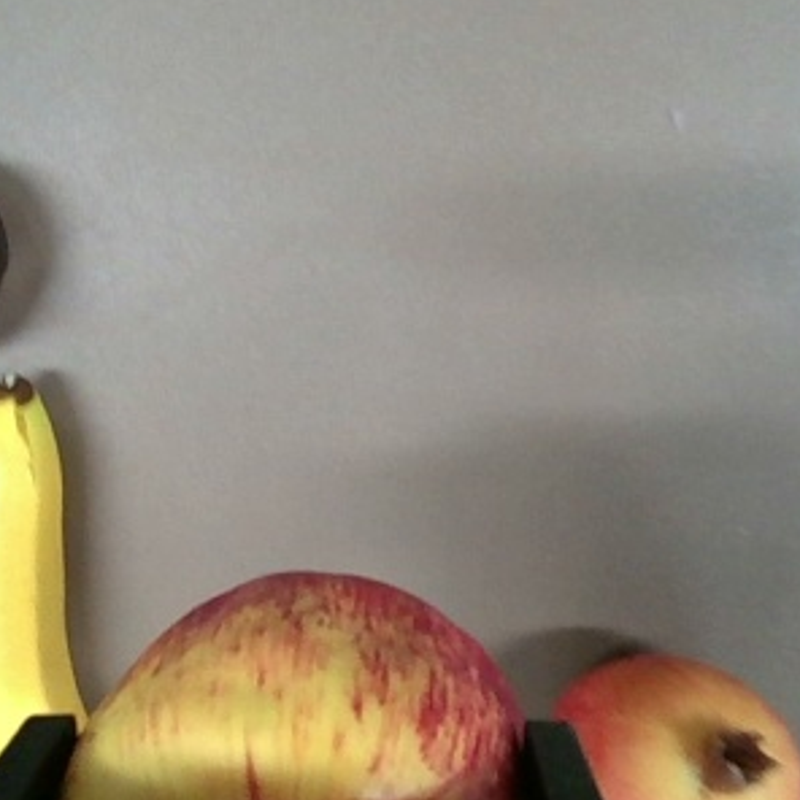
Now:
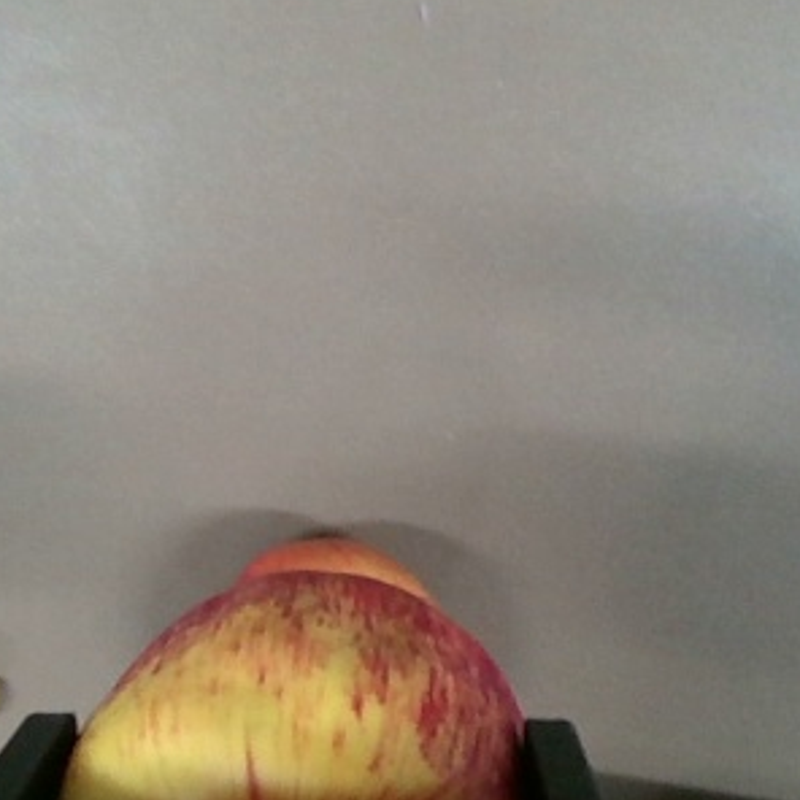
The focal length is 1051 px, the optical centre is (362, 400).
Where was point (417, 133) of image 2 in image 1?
[681, 240]
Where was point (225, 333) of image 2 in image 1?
[507, 461]
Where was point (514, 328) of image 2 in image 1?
[798, 420]
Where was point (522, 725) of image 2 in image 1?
on the gripper
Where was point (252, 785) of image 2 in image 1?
moved
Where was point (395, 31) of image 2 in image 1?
[650, 142]
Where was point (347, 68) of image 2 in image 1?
[605, 186]
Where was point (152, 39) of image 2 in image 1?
[409, 183]
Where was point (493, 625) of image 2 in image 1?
out of view
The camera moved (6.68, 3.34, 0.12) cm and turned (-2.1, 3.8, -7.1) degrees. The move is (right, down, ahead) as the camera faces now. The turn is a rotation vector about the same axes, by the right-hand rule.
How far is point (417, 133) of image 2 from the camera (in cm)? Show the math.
Match in image 1: (681, 240)
Lens distortion: small
Corrected for the turn = (681, 240) rotated by (2.1, -3.8, 7.1) degrees = (627, 240)
Disparity in x = 627 - 417 = 210 px
Pixels from centre = 627 - 362 = 265 px
Depth = (focal length * move right - pixels from centre * move ahead) / disparity = (1051 * 6.68 - 265 * 0.12) / 210 = (7020.68 - 31.8) / 210 = 6988.88 / 210 = 33.3 cm
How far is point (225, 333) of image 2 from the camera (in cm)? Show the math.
Match in image 1: (507, 461)
Lens distortion: small
Corrected for the turn = (507, 461) rotated by (2.1, -3.8, 7.1) degrees = (430, 435)
Disparity in x = 430 - 225 = 205 px
Pixels from centre = 430 - 362 = 68 px
Depth = (focal length * move right - pixels from centre * move ahead) / disparity = (1051 * 6.68 - 68 * 0.12) / 205 = (7020.68 - 8.16) / 205 = 7012.52 / 205 = 34.2 cm
